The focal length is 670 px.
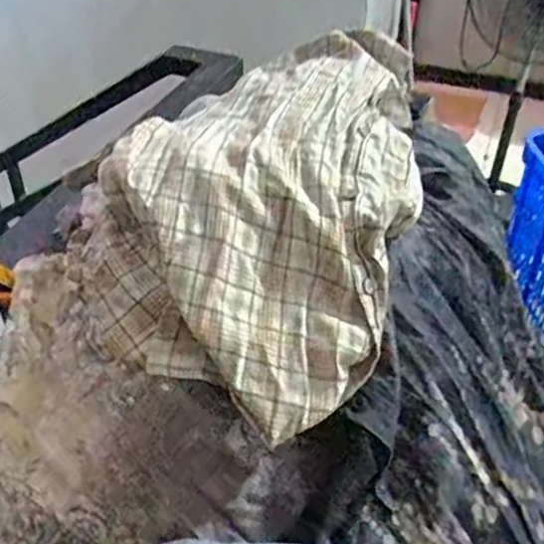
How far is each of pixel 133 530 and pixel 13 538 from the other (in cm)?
10.0

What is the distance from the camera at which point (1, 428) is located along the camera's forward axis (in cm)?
57.0

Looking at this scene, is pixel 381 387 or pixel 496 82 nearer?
pixel 381 387

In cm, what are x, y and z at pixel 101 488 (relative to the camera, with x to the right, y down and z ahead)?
(-13.9, 17.7, 54.4)

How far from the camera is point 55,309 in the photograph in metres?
0.601

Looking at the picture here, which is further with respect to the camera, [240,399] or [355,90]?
[355,90]

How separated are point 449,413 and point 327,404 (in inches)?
5.47

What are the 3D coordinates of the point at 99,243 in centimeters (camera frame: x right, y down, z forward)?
(-14.3, -2.4, 56.0)

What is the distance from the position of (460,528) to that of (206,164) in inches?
15.14

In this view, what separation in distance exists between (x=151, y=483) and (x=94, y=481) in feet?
0.151

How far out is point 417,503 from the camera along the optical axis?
1.855ft

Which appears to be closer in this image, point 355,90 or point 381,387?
point 381,387

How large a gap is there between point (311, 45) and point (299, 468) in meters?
0.469

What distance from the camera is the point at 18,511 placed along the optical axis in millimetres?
557

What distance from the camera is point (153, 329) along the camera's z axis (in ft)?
1.750

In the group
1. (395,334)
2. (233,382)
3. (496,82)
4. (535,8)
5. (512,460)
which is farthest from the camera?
(496,82)

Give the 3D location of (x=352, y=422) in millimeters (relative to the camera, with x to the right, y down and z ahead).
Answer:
(66, 122, 539)

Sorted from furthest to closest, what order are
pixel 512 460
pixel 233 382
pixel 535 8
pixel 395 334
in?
pixel 535 8
pixel 512 460
pixel 395 334
pixel 233 382

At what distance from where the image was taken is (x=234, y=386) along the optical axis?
1.672 feet

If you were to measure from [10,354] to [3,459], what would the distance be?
0.089m

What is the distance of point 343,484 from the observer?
555 mm

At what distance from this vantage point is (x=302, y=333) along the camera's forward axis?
0.523m

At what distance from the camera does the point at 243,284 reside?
52.5 cm
